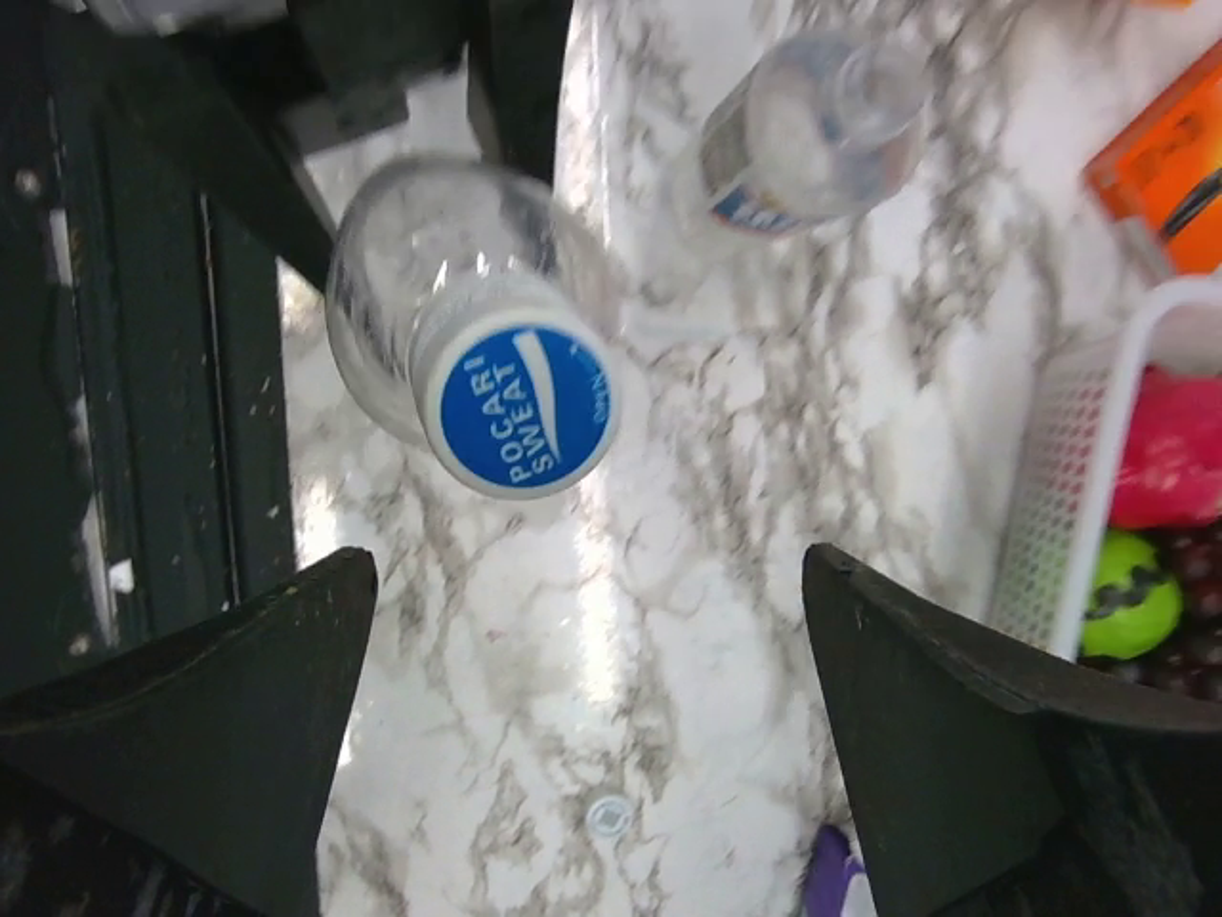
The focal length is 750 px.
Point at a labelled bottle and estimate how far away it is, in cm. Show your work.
Position in the image: (816, 138)
Opposite edges: (740, 83), (805, 227)
Size in pixels = √((805 - 740)² + (227 - 83)²) = 158 px
Physical size ≈ 6.1 cm
Distance from the camera = focal length × physical size / size in pixels = 750 × 6.1 / 158 = 29.0 cm
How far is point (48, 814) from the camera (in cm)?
6.4
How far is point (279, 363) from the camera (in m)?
0.406
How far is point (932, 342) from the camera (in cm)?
46.6
